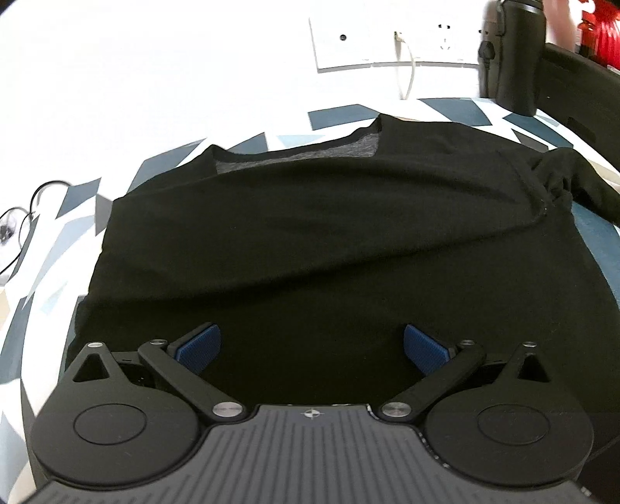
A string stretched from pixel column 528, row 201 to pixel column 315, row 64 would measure 0.322 m.
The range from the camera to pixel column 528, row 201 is 0.190 m.
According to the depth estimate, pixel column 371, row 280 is 0.173 m from the camera.
